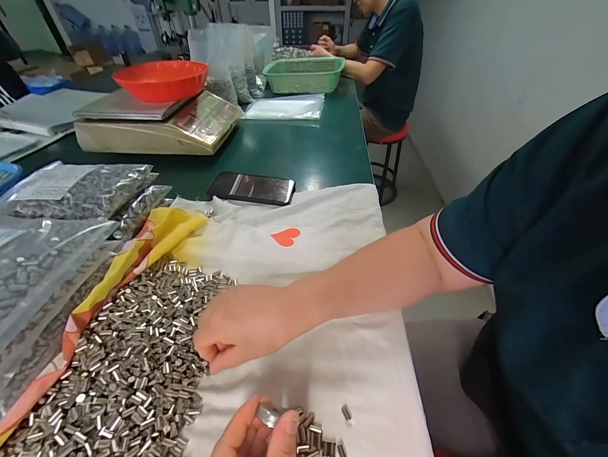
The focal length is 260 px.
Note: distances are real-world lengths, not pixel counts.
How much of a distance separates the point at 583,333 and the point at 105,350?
0.413 m

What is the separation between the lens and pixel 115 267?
1.076ft

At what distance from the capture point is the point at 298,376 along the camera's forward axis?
0.272 m

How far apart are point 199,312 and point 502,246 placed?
0.332 meters

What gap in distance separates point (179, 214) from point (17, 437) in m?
0.295

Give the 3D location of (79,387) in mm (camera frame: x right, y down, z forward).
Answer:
(-213, 150, 246)

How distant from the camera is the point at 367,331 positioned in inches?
12.07

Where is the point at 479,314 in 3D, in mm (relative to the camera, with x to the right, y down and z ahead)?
(344, 169, 509)

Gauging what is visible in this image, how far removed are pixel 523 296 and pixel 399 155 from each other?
1.507 metres

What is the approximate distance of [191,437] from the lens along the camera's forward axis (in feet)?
0.781

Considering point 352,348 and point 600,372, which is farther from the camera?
point 352,348

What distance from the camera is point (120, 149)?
609mm

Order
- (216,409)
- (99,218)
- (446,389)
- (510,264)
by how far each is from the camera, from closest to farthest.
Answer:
(510,264), (216,409), (99,218), (446,389)

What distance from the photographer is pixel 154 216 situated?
1.354 feet

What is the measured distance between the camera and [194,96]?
2.181ft

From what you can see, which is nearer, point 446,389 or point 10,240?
point 10,240

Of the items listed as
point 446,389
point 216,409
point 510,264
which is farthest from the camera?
point 446,389

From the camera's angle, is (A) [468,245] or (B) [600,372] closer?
(B) [600,372]

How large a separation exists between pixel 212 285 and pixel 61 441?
0.187m

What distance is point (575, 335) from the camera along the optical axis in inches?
6.96

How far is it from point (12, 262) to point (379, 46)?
3.930 feet

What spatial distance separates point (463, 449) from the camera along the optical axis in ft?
1.273

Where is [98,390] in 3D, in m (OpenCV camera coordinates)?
(-0.192, 0.151, 0.243)
